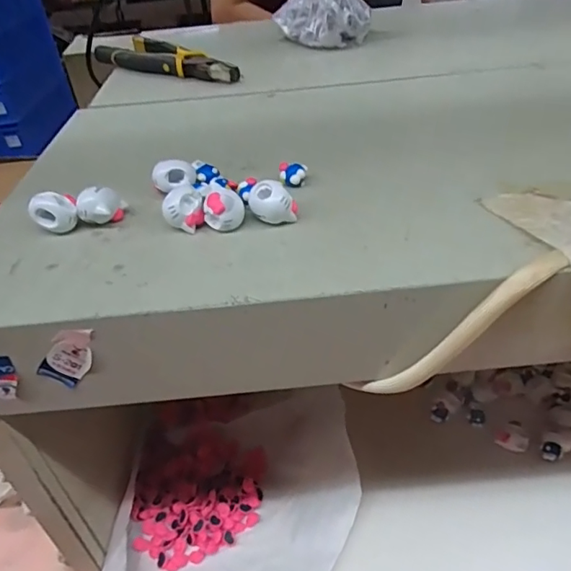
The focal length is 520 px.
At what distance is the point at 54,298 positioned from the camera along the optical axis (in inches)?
9.87

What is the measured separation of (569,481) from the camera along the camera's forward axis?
0.415 meters

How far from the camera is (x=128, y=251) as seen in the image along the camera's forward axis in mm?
276

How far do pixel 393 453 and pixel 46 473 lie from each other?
0.283m

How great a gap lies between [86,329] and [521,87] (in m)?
0.411

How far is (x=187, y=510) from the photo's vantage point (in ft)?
1.357

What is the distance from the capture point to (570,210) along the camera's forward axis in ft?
0.864

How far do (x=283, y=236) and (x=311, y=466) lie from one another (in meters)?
0.245

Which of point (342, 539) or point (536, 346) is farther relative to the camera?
point (342, 539)

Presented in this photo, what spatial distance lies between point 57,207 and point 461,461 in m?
0.380

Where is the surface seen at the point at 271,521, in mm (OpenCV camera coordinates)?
(-11, 190, 414)

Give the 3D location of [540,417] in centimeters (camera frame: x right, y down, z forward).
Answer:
(22.7, 11.8, 46.0)

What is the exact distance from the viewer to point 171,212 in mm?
274

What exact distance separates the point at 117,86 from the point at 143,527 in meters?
0.428

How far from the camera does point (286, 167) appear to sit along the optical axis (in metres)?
0.313

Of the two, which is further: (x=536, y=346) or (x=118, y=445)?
(x=118, y=445)

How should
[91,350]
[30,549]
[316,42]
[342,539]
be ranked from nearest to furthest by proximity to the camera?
1. [91,350]
2. [342,539]
3. [30,549]
4. [316,42]

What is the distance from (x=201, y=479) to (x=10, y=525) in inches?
6.92

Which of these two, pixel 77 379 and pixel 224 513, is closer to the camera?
pixel 77 379

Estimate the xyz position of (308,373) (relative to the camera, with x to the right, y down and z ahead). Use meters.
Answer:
(0.012, 0.044, 0.259)

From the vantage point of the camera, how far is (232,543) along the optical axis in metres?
0.401

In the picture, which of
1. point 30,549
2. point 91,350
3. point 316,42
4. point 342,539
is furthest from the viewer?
point 316,42

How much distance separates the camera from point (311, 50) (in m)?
0.587
